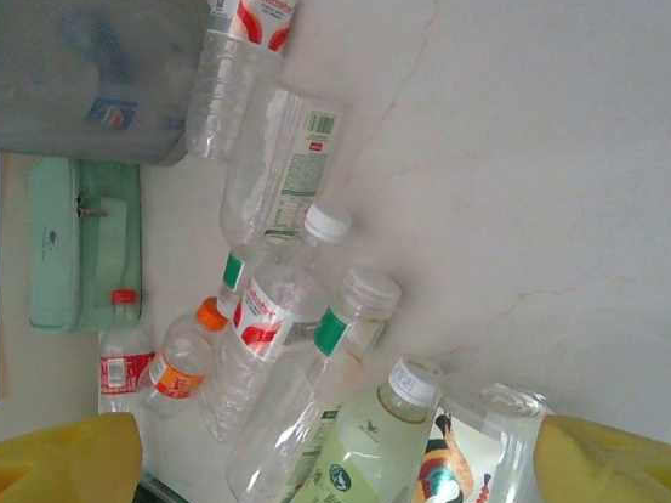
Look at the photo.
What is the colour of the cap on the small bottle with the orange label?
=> The cap is orange.
From where this photo was taken, how far away is the spot at pixel <63, 286> in cm? Just the number.
=> 60.5
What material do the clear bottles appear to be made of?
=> They appear to be made of transparent plastic.
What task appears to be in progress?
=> Possibly collecting or sorting bottles
Which sits further from the lens, the spot at pixel <29, 170> or the pale green bottle located at <363, 461>?
=> spot at pixel <29, 170>
Tell me how far into the scene the spot at pixel <382, 453> sits, measured from the camera. Give it in cm. Just the number.
=> 27.4
